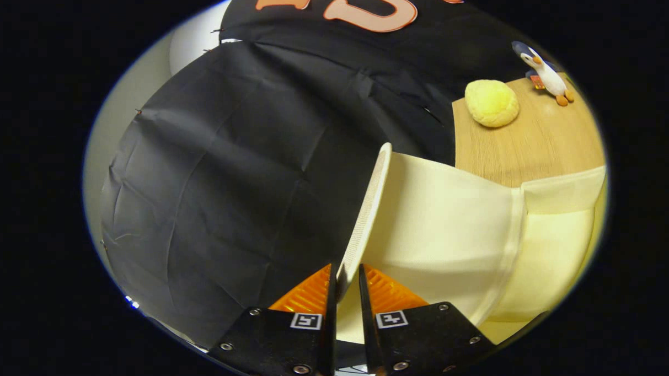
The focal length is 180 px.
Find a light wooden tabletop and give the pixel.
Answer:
[536, 146]

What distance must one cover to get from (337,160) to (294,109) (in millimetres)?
283

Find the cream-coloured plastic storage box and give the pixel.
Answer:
[558, 251]

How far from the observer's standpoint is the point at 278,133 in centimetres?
60.1

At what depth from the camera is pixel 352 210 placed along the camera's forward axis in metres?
0.639

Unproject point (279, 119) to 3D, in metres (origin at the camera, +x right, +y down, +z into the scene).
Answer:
(-0.205, -0.293, 0.608)

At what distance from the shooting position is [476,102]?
29.5cm

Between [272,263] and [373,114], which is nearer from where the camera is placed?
[272,263]

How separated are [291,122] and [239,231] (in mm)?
472

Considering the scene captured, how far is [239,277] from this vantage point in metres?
0.472

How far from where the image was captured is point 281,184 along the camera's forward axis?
575mm

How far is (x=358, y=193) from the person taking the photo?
0.657m

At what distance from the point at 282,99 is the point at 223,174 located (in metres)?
0.395

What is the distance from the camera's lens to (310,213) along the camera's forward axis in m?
0.590

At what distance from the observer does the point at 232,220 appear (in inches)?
19.83

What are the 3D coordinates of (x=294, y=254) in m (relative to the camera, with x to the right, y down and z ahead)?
(-0.133, 0.249, 0.549)

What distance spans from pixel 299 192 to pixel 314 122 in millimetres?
306

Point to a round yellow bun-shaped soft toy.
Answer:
(491, 102)

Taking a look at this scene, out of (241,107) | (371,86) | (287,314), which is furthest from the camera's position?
(371,86)

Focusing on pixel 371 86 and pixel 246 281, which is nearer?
pixel 246 281
